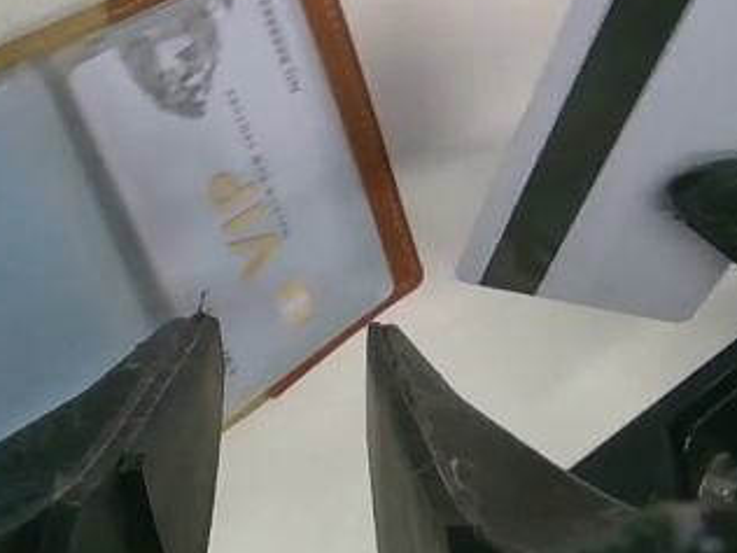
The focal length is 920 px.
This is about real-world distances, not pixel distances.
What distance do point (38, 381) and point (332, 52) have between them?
10.3 cm

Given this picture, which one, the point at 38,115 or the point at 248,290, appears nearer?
the point at 38,115

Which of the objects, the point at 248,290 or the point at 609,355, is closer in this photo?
the point at 248,290

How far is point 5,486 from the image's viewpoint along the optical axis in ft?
0.262

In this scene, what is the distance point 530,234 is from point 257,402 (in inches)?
3.47

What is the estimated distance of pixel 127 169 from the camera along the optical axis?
19.2 cm

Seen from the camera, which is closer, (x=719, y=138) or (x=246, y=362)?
(x=719, y=138)

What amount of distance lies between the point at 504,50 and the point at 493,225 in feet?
0.323

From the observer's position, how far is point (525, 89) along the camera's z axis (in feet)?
0.907

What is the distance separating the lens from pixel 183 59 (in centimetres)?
19.7

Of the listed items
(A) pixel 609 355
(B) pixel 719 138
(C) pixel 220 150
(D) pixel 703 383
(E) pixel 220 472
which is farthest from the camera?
(D) pixel 703 383

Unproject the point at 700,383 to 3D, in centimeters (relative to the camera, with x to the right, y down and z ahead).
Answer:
(13.0, 4.2, 37.7)

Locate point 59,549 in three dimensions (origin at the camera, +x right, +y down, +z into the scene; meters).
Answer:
(-0.022, 0.019, 0.065)

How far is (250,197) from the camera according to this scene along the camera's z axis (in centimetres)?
21.5

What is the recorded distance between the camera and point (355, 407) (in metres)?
0.263

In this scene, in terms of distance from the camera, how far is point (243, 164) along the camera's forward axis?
211 mm

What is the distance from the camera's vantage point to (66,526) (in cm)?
6.8

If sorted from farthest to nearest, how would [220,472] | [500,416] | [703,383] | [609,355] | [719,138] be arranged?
[703,383]
[609,355]
[500,416]
[220,472]
[719,138]

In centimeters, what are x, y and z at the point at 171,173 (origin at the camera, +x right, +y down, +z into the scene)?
(-4.4, -2.3, 19.9)

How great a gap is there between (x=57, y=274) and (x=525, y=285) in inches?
3.83

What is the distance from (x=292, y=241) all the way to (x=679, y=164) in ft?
0.307

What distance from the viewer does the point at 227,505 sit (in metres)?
0.240
